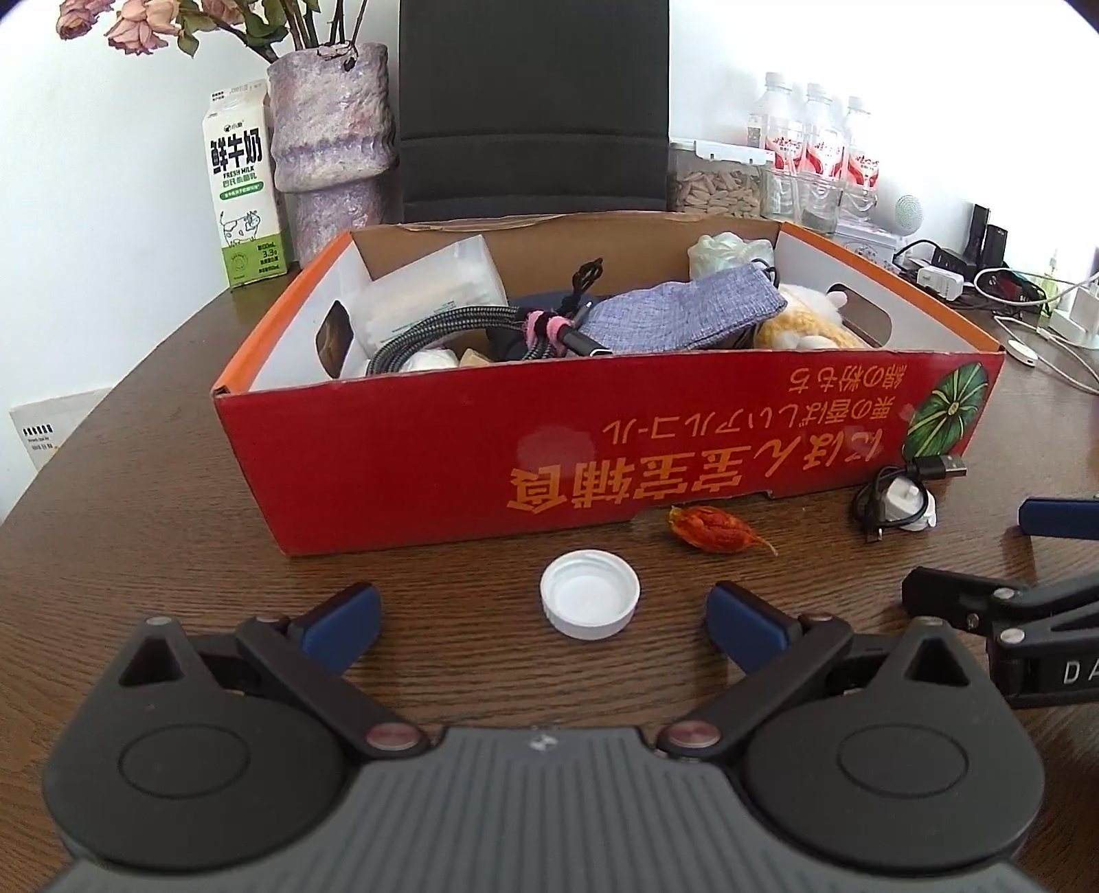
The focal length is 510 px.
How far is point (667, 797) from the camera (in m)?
0.047
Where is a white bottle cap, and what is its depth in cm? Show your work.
Pixel: (589, 605)
Edge pixels: (540, 595), (640, 595)
Apparent span = 640 − 540 = 100 px
Real span ≈ 3.1 cm
Distance = focal length × real span / apparent span = 510 × 3.1 / 100 = 15.8 cm
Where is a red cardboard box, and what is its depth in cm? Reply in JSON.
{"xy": [481, 454], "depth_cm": 15.5}
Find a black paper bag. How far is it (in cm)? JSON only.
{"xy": [533, 104], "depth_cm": 39.4}
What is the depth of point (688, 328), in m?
0.212
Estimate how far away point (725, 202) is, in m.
0.455
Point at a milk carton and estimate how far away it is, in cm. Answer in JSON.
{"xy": [241, 207], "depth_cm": 43.4}
